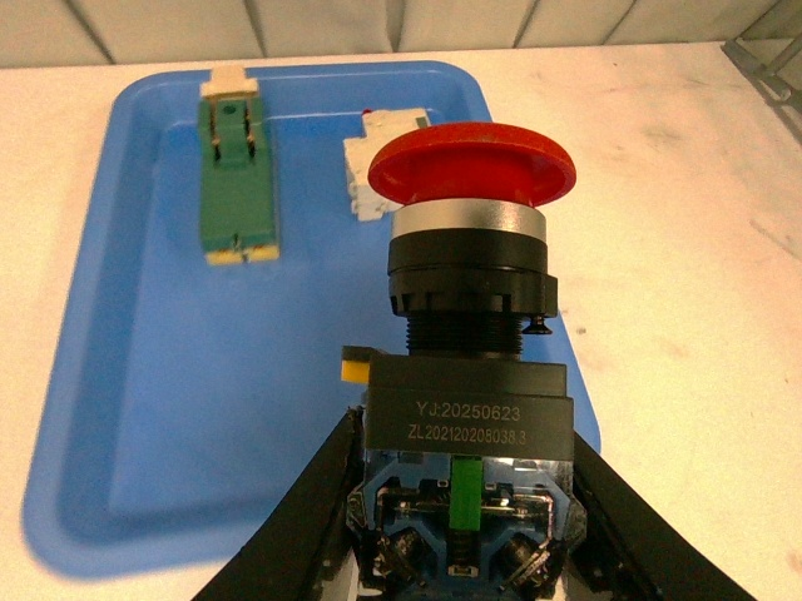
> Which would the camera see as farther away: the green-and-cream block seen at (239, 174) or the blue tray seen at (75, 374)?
The green-and-cream block, by depth.
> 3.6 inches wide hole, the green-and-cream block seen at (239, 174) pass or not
Yes
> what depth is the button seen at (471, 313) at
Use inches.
That's 3.0 inches.
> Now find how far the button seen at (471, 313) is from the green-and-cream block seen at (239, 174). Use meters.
Around 0.266 meters.
